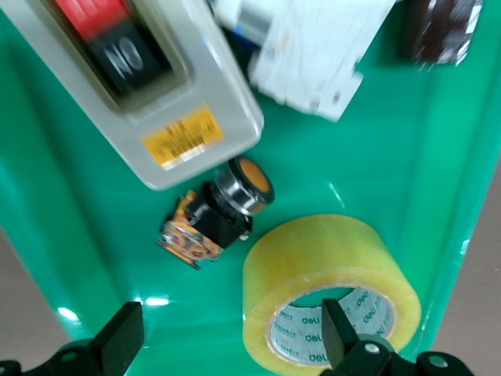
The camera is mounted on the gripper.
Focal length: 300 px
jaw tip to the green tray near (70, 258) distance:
4.2 in
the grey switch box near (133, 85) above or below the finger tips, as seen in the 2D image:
above
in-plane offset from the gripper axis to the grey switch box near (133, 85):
left by 1.2 in, then up by 4.1 in
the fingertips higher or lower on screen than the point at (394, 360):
higher
